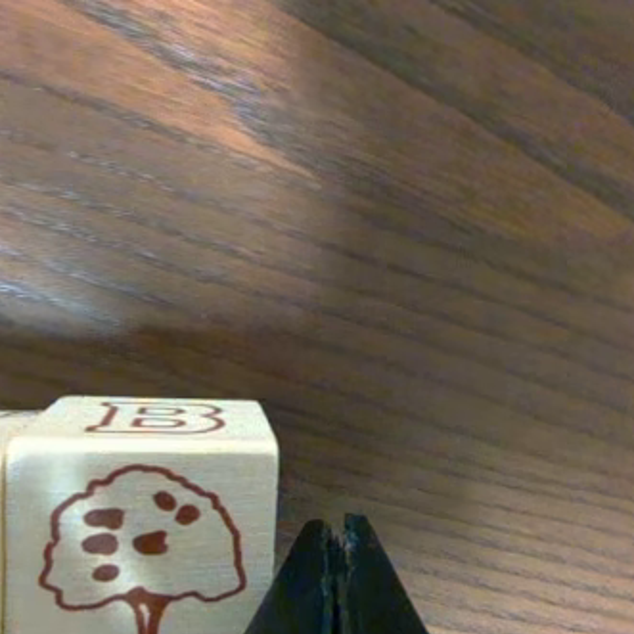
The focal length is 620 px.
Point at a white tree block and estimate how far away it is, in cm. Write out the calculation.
Position in the image: (140, 475)
Edge pixels: (6, 542), (272, 542)
Size in the image = 272 − 6 = 266 px
Real size ≈ 3.1 cm
Depth = focal length × real size / size in the image = 620 × 3.1 / 266 = 7.2 cm
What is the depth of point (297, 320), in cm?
10.2
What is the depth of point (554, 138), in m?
0.108
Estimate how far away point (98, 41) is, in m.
0.093
